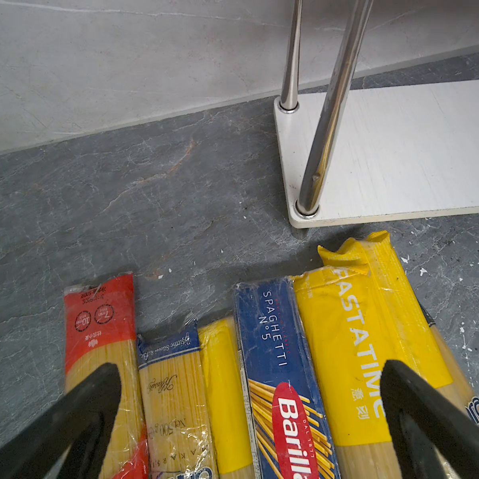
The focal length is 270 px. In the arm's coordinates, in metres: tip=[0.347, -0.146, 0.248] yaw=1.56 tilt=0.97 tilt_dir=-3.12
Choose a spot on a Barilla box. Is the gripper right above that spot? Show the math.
Barilla box: pixel (290, 433)
Going straight down, the gripper lands at: (258, 384)
Offset right in the picture: about 0.026 m
Offset up in the picture: about -0.034 m
Picture right, in the arm's axes = (cos(yaw), sin(yaw)) = (cos(1.56), sin(1.56)) = (0.011, 1.000)
Picture up, in the arm's axes = (-sin(yaw), cos(yaw)) = (-1.000, 0.011)
Move = offset right * picture right + offset up * picture up = 0.026 * (0.011, 1.000) + (-0.034) * (-1.000, 0.011) = (0.034, 0.026) m
Goal = tip + move = (0.347, -0.146) + (0.034, 0.026) = (0.381, -0.120) m
Length of the move = sqrt(0.034^2 + 0.026^2) = 0.043 m
Lined up (within 0.02 m)? 0.043 >= 0.02, so no
